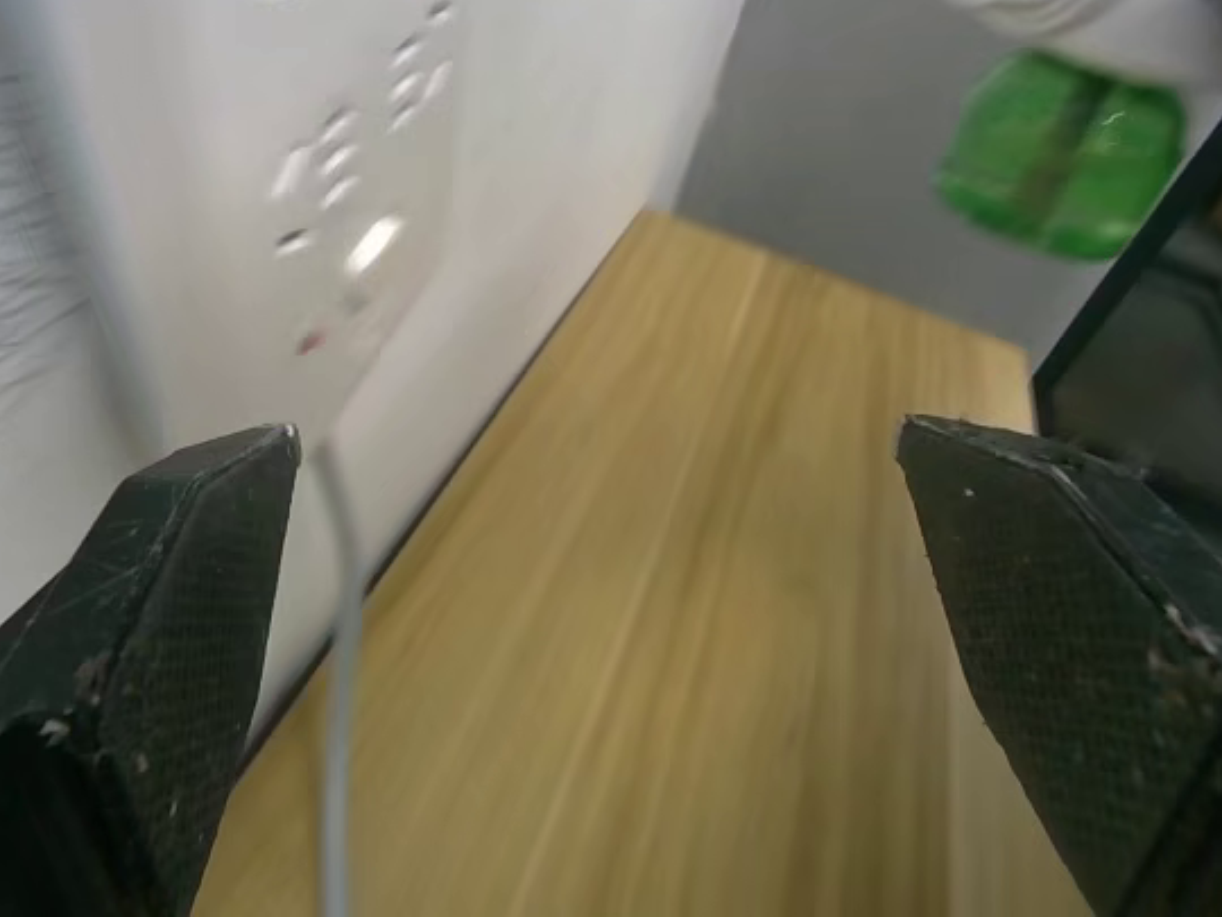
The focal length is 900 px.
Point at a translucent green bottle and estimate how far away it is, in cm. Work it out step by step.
Pixel: (1064, 152)
Edges: (1031, 243), (1092, 73)
Size in pixels = sqrt((1092 - 1031)^2 + (243 - 73)^2) = 181 px
Real size ≈ 3.9 cm
Distance = focal length * real size / size in pixels = 900 * 3.9 / 181 = 19.4 cm
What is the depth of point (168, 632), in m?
0.07
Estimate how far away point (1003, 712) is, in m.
0.08
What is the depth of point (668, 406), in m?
0.46
